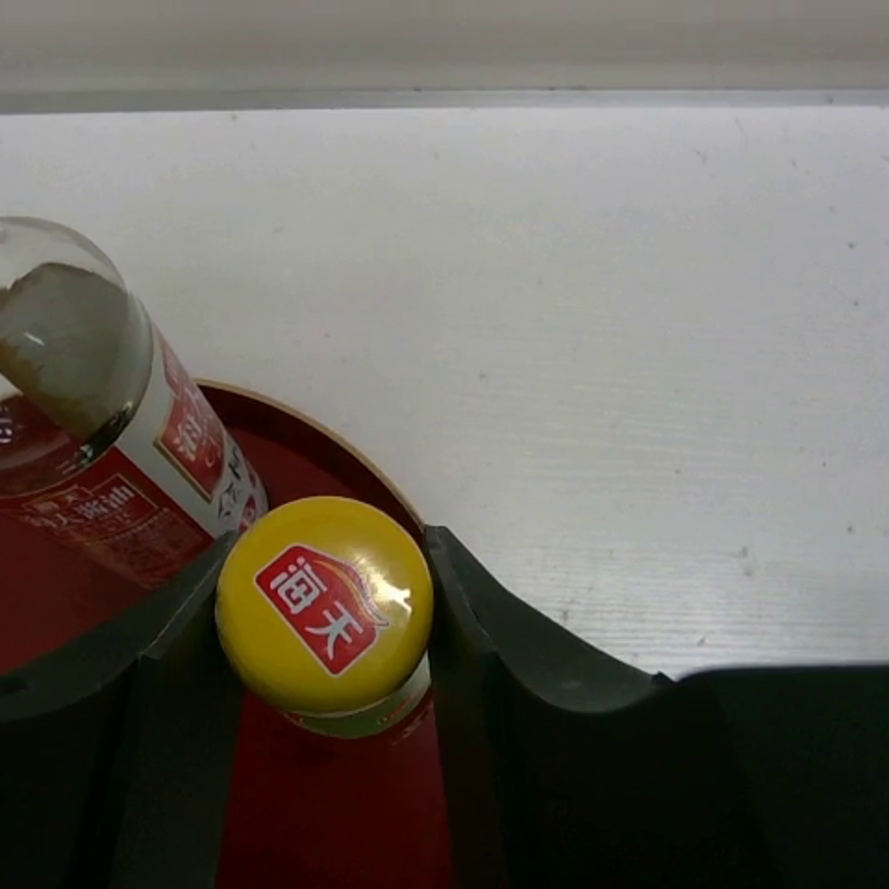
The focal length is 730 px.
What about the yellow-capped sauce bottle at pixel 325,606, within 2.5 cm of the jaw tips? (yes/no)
No
